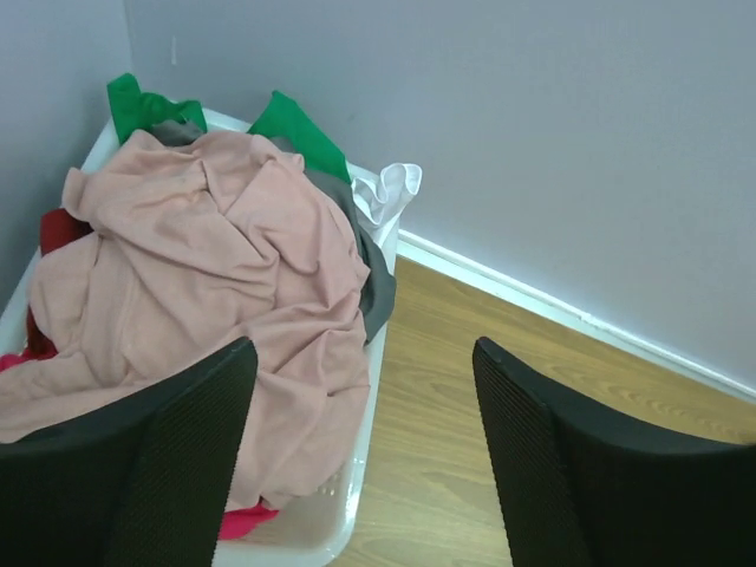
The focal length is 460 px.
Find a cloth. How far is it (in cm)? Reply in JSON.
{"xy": [216, 247], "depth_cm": 29.6}
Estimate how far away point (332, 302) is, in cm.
30.7
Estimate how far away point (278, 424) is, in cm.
27.2
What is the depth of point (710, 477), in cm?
4.5
